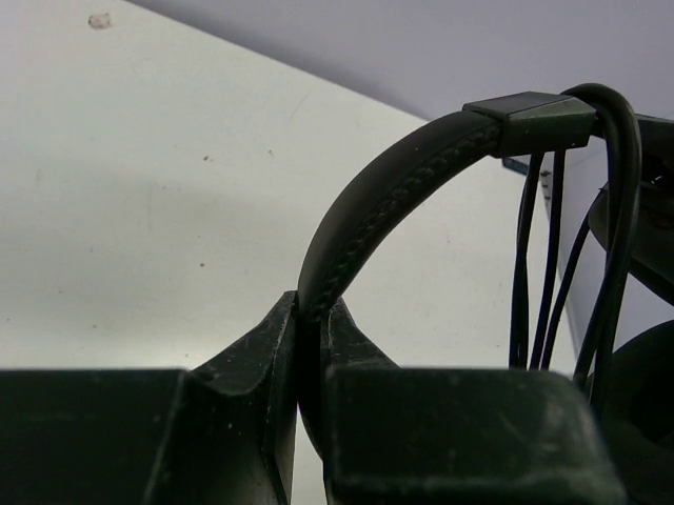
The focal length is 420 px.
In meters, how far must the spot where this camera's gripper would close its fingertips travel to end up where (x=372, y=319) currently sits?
0.43

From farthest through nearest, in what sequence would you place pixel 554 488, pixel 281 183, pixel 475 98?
pixel 475 98 → pixel 281 183 → pixel 554 488

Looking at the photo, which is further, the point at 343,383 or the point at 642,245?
the point at 642,245

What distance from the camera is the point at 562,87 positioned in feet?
2.24

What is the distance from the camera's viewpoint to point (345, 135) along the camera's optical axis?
65.2 cm

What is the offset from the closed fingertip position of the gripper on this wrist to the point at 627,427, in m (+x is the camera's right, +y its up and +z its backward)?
(0.115, -0.046, -0.001)

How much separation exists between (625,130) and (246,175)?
48.6 cm

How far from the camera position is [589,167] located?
0.85 metres

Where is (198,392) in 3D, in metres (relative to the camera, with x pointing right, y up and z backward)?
(-0.013, -0.013, -0.040)

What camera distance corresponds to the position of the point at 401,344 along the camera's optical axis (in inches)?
22.60

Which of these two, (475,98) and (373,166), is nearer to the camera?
(373,166)

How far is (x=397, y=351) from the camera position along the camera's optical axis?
56.7 centimetres

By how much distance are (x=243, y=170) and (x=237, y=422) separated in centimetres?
52.7

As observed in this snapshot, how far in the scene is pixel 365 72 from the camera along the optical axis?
0.67 metres

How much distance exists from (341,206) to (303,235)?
45.1 cm

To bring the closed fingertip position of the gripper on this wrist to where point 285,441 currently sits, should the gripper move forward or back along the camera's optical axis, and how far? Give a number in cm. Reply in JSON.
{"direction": "back", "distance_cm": 5.9}

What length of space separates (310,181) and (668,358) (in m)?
0.49

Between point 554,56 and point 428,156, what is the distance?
68.0cm

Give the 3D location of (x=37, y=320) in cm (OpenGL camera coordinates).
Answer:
(-28.0, -6.1, -39.2)

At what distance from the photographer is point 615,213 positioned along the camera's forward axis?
0.368 feet

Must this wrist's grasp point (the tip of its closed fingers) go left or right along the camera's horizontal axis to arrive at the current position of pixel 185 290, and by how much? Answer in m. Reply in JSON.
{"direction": "left", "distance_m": 0.156}

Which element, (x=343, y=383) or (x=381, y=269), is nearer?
(x=343, y=383)

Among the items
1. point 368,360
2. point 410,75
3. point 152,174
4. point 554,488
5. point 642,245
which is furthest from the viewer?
point 410,75

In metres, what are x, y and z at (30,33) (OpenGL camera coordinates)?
(-0.348, 0.260, -0.477)

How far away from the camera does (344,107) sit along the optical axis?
0.67 meters

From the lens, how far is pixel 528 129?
0.10 m

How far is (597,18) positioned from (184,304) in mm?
666
